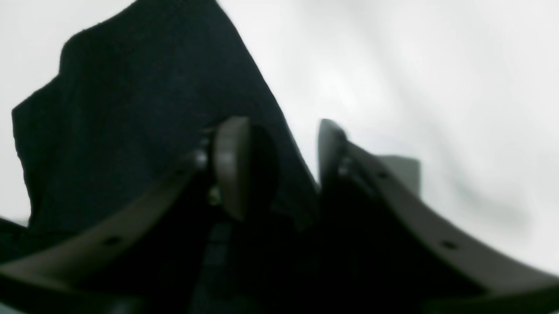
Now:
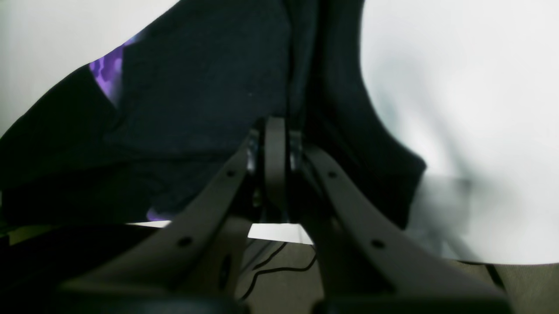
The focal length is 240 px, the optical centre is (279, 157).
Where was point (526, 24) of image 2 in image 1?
out of view
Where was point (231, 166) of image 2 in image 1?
on the gripper
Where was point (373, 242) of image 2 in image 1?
on the gripper
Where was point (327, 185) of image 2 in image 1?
on the gripper
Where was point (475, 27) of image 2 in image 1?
out of view
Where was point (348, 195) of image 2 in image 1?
on the gripper
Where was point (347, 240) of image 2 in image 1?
on the gripper
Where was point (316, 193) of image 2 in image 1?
on the gripper
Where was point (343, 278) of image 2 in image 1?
on the gripper
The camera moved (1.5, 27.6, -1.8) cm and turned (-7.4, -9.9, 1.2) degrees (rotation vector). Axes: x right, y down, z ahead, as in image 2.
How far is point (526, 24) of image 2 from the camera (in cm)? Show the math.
In image 1: out of view, so can't triangulate
Estimated depth ≈ 14.0 cm
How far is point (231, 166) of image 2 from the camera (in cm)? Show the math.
In image 1: it moves with the camera, so can't triangulate
Estimated depth ≈ 9.0 cm
